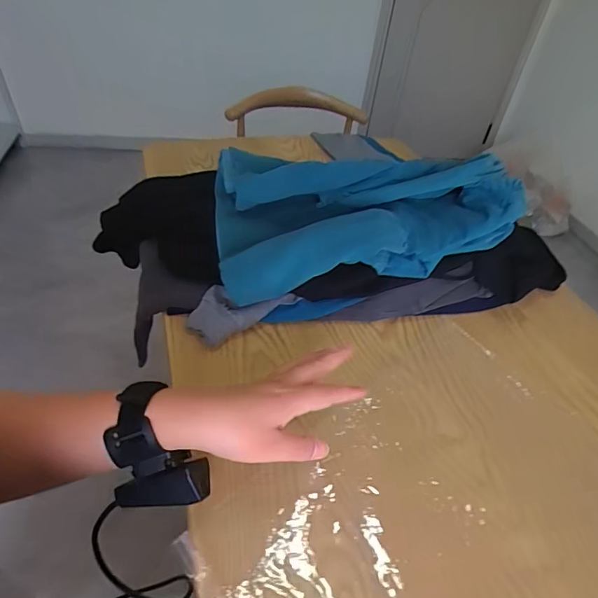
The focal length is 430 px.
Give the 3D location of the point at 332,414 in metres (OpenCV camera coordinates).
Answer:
(0.034, 0.116, 0.432)

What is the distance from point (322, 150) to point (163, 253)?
494mm

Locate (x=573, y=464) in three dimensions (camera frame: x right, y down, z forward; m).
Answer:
(0.270, 0.163, 0.426)

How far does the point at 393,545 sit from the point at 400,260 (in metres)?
0.33

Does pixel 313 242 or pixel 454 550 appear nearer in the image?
pixel 454 550

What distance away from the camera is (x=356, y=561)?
34.8 centimetres

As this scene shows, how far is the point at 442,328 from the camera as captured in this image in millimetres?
558

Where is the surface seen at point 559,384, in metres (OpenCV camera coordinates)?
(0.310, 0.102, 0.515)

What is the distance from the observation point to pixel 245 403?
1.104 ft

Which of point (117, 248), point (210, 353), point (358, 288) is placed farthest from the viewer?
point (117, 248)

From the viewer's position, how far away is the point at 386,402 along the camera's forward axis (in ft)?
1.51

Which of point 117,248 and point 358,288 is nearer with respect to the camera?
point 358,288

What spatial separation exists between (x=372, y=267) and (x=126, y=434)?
342mm

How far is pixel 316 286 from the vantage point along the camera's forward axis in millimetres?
529

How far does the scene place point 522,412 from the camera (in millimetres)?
466

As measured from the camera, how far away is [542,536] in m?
0.38

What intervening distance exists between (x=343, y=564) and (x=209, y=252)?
0.40 metres

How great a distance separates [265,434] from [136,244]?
418mm

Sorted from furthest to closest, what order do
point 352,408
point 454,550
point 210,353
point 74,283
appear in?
1. point 74,283
2. point 210,353
3. point 352,408
4. point 454,550

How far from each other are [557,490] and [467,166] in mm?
431

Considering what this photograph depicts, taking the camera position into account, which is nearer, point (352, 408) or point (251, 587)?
point (251, 587)

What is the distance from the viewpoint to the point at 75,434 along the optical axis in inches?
12.56

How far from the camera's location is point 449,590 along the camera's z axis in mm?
347
